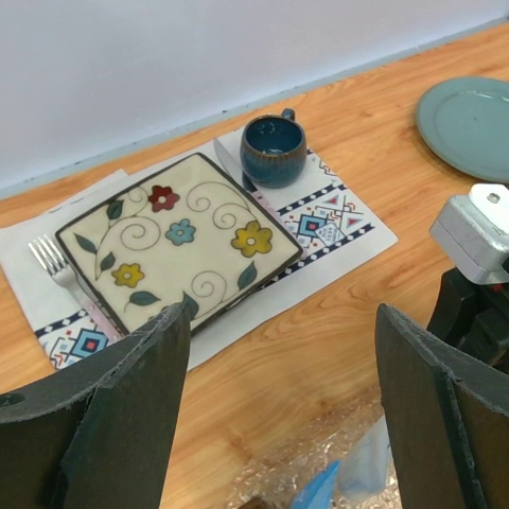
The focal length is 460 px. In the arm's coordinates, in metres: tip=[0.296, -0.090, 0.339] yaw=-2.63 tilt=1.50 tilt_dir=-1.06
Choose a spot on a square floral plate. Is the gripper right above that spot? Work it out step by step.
Square floral plate: pixel (179, 243)
Going straight down, the gripper lands at: (284, 482)
Error right in the picture ≈ -0.126 m
Error up in the picture ≈ 0.255 m
Picture right, in the arm's axes = (cos(yaw), sin(yaw)) = (cos(-2.63), sin(-2.63)) = (-0.872, -0.490)
Picture up, in the arm's axes = (-sin(yaw), cos(yaw)) = (0.490, -0.872)
Move = error right × picture right + error up × picture up = -0.126 × (-0.872, -0.490) + 0.255 × (0.490, -0.872) = (0.235, -0.161) m
Target = tip + move = (0.296, -0.090) + (0.235, -0.161) = (0.531, -0.251) m
Length of the move = √(0.235² + (-0.161)²) = 0.285 m
Lined up (within 0.02 m)? 0.285 ≥ 0.02, so no
